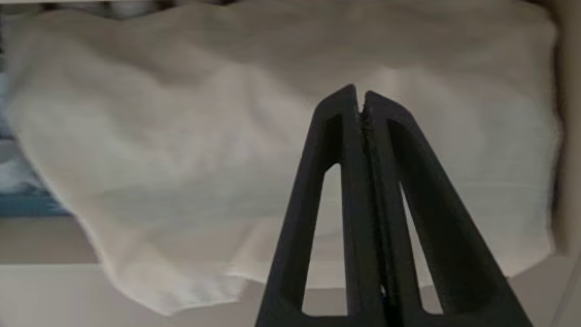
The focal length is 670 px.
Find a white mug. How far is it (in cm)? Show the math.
Position in the image: (6, 175)
Opposite edges: (11, 140), (11, 194)
Span in the image = 194 - 140 = 54 px
Real span ≈ 7.3 cm
Distance = focal length · real span / span in the image = 670 · 7.3 / 54 = 90.6 cm
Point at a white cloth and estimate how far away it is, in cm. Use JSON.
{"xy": [162, 103], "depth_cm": 83.5}
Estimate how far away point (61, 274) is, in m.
0.873
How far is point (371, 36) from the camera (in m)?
0.839
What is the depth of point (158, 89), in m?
0.838
